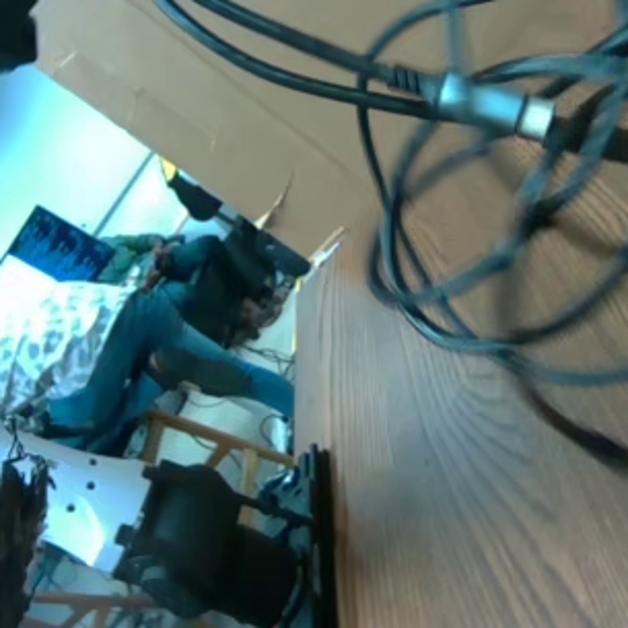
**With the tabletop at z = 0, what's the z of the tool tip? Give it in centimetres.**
25.2

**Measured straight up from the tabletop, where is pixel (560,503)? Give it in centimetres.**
0.0

